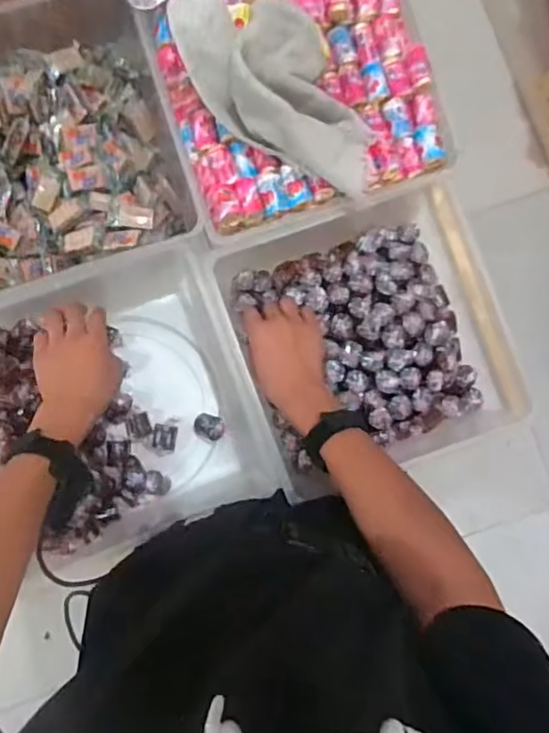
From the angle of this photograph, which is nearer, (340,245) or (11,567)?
(11,567)

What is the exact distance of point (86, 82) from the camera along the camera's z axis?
2.161 feet

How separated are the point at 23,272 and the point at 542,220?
125.7cm

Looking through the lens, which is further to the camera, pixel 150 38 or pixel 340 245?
pixel 340 245

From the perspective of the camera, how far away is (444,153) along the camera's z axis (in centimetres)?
60.7

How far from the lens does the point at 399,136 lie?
616 millimetres

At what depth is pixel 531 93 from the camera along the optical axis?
4.235 feet

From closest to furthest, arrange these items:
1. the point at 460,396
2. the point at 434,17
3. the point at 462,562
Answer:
the point at 462,562 < the point at 460,396 < the point at 434,17

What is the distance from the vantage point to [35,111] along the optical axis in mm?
653

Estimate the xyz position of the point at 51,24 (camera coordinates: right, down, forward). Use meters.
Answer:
(-0.261, -0.399, 0.669)

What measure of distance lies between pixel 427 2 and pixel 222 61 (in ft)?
3.748

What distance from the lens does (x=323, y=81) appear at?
618 millimetres

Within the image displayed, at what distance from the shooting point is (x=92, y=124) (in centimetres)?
67.7

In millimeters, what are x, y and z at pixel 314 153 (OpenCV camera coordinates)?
(39, -208, 561)

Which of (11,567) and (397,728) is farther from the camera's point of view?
(11,567)

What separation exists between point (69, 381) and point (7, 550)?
7.06 inches

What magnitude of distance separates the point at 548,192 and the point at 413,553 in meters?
1.232

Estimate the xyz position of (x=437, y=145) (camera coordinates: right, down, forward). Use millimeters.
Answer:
(171, -232, 604)

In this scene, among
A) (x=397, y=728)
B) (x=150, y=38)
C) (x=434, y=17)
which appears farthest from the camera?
(x=434, y=17)

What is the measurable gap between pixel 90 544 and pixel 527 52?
137.5 cm

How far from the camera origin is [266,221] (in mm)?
613

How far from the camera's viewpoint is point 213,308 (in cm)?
61.4

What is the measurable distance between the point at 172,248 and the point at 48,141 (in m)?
0.201
